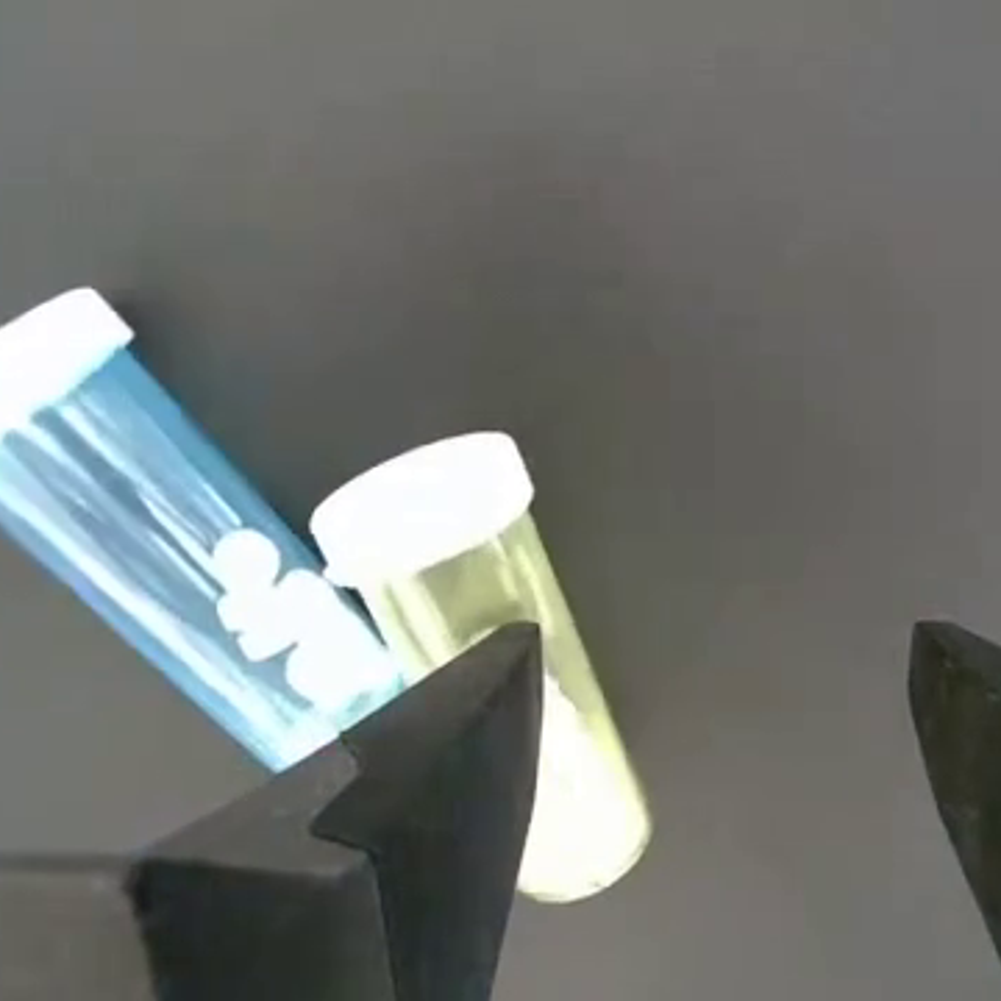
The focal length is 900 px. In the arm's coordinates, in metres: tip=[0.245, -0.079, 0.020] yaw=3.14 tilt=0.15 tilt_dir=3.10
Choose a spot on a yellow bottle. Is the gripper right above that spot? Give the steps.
Yellow bottle: at (424, 529)
Spot straight below the gripper: (666, 561)
Gap right in the picture ~ -0.035 m
Gap up in the picture ~ 0.014 m
Picture right, in the arm's axes = (cos(yaw), sin(yaw)) = (cos(3.14), sin(3.14)) = (-1.000, 0.002)
Picture up, in the arm's axes = (-sin(yaw), cos(yaw)) = (-0.002, -1.000)
Move = gap right * picture right + gap up * picture up = -0.035 * (-1.000, 0.002) + 0.014 * (-0.002, -1.000) = (0.035, -0.014) m
New position = tip + move = (0.245, -0.079) + (0.035, -0.014) = (0.280, -0.093) m
Length of the move = sqrt(0.035**2 + (-0.014)**2) = 0.038 m
Lined up (within 0.02 m)? 0.038 >= 0.02, so no
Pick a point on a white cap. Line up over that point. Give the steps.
White cap: at (29, 362)
Spot straight below the gripper: (666, 561)
Gap right in the picture ~ -0.078 m
Gap up in the picture ~ 0.037 m
Picture right, in the arm's axes = (cos(yaw), sin(yaw)) = (cos(3.14), sin(3.14)) = (-1.000, 0.002)
Picture up, in the arm's axes = (-sin(yaw), cos(yaw)) = (-0.002, -1.000)
Move = gap right * picture right + gap up * picture up = -0.078 * (-1.000, 0.002) + 0.037 * (-0.002, -1.000) = (0.078, -0.037) m
New position = tip + move = (0.245, -0.079) + (0.078, -0.037) = (0.323, -0.116) m
Length of the move = sqrt(0.078**2 + (-0.037)**2) = 0.086 m
Already lined up (within 0.02 m)? 0.086 >= 0.02, so no
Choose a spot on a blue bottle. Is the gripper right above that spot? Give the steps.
Blue bottle: at (43, 421)
Spot straight below the gripper: (666, 561)
Gap right in the picture ~ -0.078 m
Gap up in the picture ~ 0.030 m
Picture right, in the arm's axes = (cos(yaw), sin(yaw)) = (cos(3.14), sin(3.14)) = (-1.000, 0.002)
Picture up, in the arm's axes = (-sin(yaw), cos(yaw)) = (-0.002, -1.000)
Move = gap right * picture right + gap up * picture up = -0.078 * (-1.000, 0.002) + 0.030 * (-0.002, -1.000) = (0.078, -0.030) m
New position = tip + move = (0.245, -0.079) + (0.078, -0.030) = (0.323, -0.109) m
Length of the move = sqrt(0.078**2 + (-0.030)**2) = 0.084 m
Lined up (within 0.02 m)? 0.084 >= 0.02, so no
